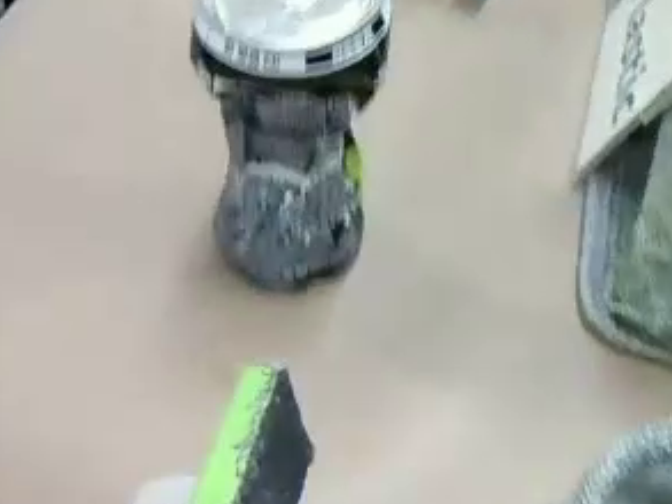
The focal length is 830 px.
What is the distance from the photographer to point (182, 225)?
33.4 centimetres

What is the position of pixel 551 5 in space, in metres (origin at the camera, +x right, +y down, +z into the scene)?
(0.111, -0.128, 0.409)

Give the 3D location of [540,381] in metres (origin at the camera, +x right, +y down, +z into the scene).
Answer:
(0.073, 0.049, 0.297)

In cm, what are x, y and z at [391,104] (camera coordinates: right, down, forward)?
(2.4, -6.6, 37.0)

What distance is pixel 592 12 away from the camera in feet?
1.334

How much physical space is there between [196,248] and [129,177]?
47mm

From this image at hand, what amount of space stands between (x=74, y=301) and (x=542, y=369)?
18.0 centimetres

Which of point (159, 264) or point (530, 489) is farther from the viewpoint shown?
point (159, 264)

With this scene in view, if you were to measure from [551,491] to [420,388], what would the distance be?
0.195 ft

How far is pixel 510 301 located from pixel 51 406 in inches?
6.98

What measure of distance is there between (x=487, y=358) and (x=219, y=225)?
11.1 cm

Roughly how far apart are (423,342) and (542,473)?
0.065 m

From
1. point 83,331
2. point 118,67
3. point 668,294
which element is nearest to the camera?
point 668,294

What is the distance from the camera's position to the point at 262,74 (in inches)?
8.57

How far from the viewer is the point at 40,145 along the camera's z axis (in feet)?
1.166

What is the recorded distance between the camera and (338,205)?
29.5 cm

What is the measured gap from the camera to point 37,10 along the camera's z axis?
1.322 feet

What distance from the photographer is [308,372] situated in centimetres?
30.0

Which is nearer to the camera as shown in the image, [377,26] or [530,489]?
[377,26]

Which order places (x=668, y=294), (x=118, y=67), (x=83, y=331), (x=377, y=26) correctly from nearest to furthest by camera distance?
(x=377, y=26) → (x=668, y=294) → (x=83, y=331) → (x=118, y=67)

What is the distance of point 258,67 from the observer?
21.7 centimetres

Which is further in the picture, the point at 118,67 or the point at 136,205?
the point at 118,67

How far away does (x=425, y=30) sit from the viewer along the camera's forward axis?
1.302 feet
